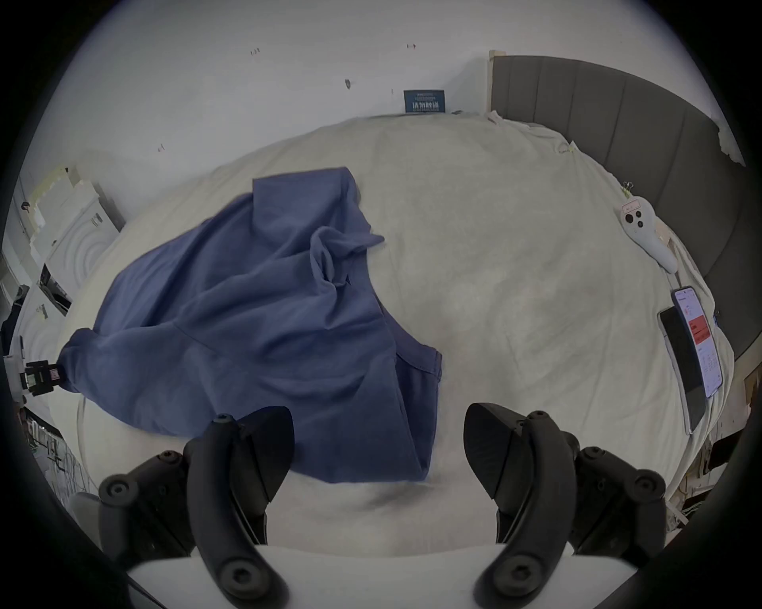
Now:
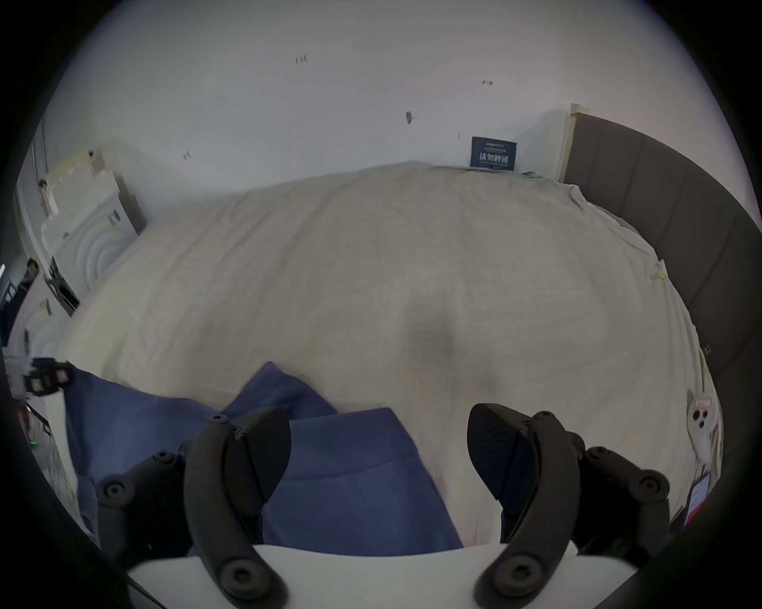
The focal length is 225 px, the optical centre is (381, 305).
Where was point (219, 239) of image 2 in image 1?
[202, 190]
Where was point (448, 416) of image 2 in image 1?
[358, 196]
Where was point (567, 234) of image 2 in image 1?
[471, 131]
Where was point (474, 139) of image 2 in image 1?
[406, 93]
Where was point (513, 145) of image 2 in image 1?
[441, 92]
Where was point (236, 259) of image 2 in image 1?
[220, 190]
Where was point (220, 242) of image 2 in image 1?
[204, 190]
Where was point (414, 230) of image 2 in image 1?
[346, 144]
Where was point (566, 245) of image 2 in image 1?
[466, 135]
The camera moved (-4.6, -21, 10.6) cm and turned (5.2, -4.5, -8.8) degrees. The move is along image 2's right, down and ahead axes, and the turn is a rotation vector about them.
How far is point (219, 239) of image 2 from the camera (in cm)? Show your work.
Match in image 1: (202, 190)
Lens distortion: too large to triangulate
Depth ≈ 43.6 cm
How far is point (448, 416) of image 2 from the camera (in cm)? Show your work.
Match in image 1: (358, 196)
Lens distortion: too large to triangulate
Depth ≈ 17.1 cm
